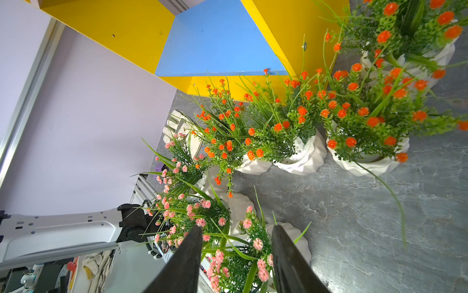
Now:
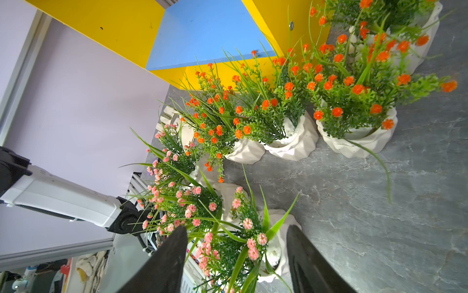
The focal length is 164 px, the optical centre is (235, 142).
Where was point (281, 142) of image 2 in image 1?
[291, 158]
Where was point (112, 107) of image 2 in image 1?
[120, 111]
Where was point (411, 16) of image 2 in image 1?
[427, 47]
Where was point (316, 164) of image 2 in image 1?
[324, 180]
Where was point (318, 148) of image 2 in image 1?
[326, 164]
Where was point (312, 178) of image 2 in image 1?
[320, 193]
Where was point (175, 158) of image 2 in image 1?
[184, 169]
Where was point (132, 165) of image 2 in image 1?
[139, 167]
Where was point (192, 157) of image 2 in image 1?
[201, 168]
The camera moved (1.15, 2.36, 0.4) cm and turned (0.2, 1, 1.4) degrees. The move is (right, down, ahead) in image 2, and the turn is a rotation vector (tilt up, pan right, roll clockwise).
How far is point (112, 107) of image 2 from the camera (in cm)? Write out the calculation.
Same point in image 1: (120, 111)
Lens distortion: small
Corrected for the turn = (120, 111) rotated by (-0.2, -1, -1.4) degrees = (115, 114)
Parallax in y = 114 − 107 = 7 px, too small to triangulate
Depth ≈ 61.5 cm
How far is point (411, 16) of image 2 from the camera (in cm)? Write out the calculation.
Same point in image 1: (427, 47)
Lens distortion: small, but non-square pixels can throw off triangulation
Depth ≈ 16.0 cm
